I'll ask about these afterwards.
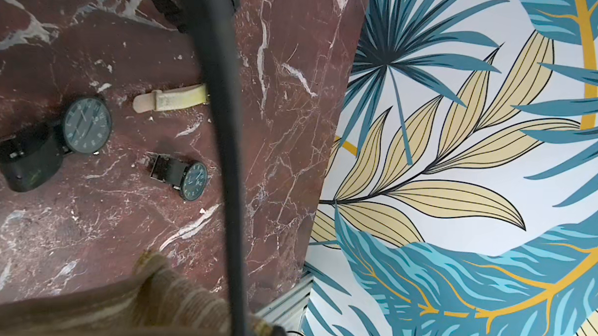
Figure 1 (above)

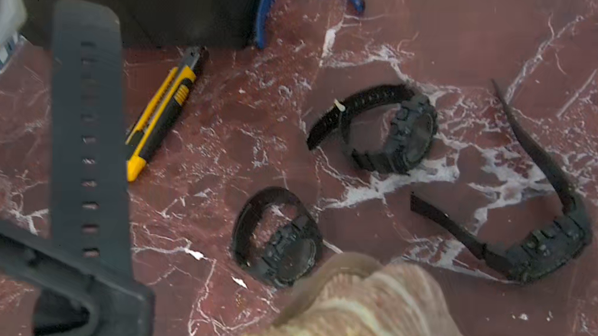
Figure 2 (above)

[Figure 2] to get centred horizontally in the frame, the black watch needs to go left.
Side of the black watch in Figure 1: left.
